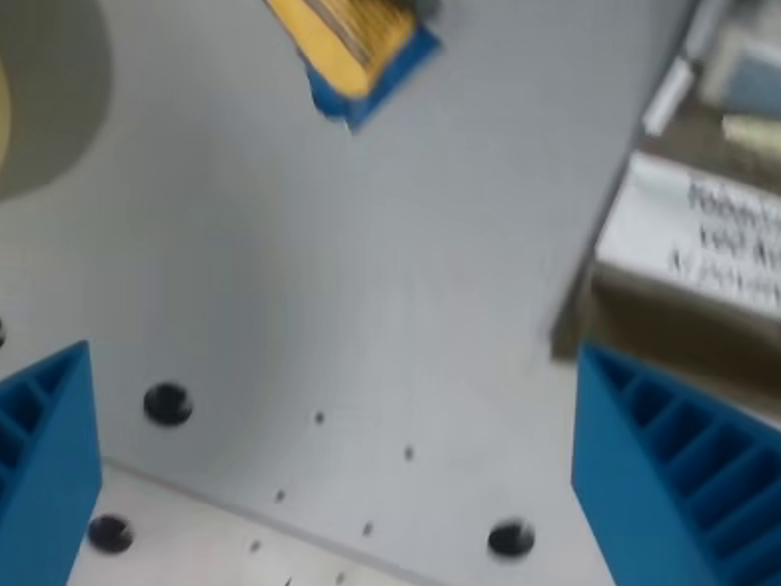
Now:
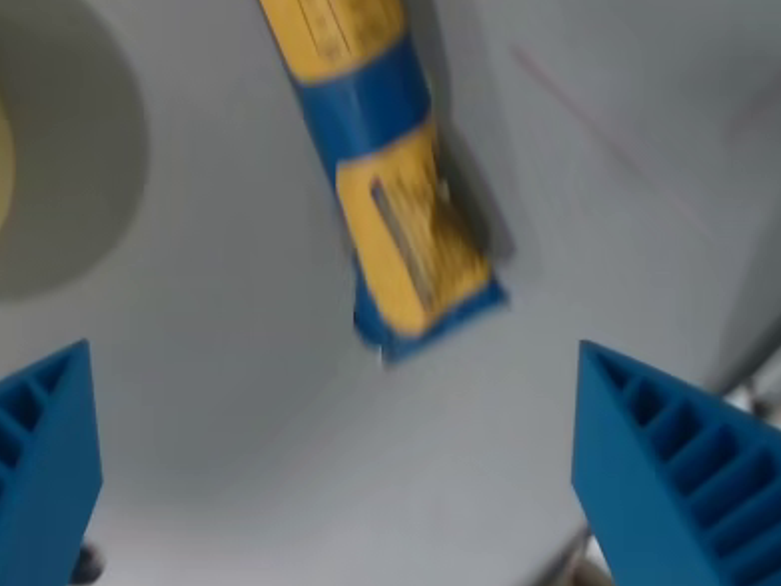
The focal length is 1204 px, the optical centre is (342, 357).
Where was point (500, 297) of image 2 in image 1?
[434, 44]
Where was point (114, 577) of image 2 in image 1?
[204, 405]
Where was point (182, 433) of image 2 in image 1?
[216, 259]
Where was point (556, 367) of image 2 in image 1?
[511, 96]
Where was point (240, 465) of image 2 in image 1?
[273, 273]
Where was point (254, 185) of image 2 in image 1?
[199, 17]
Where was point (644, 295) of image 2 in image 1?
[564, 3]
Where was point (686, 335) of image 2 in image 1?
[614, 28]
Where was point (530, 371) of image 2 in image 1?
[490, 107]
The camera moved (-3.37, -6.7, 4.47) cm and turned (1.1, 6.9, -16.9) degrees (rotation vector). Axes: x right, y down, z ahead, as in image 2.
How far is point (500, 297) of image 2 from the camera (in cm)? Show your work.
Match in image 1: (434, 44)
Lens distortion: small
With the camera's turn undone = (434, 44) rotated by (-1.1, -6.9, 16.9) degrees = (374, 89)
Disparity in y = 89 - 297 = -208 px
Pixels from centre = 89 - 357 = -268 px
Depth = (focal length * move down - pixels from centre * move ahead) / disparity = (1204 * (-6.7) - (-268) * 4.47) / (-208) = (-8066.8 - (-1197.96)) / (-208) = -6868.84 / (-208) = 33.0 cm
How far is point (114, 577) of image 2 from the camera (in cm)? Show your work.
Match in image 1: (204, 405)
Lens distortion: small
With the camera's turn undone = (204, 405) rotated by (-1.1, -6.9, 16.9) degrees = (45, 364)
Disparity in y = 364 - 577 = -213 px
Pixels from centre = 364 - 357 = 7 px
Depth = (focal length * move down - pixels from centre * move ahead) / disparity = (1204 * (-6.7) - 7 * 4.47) / (-213) = (-8066.8 - 31.29) / (-213) = -8098.09 / (-213) = 38.0 cm
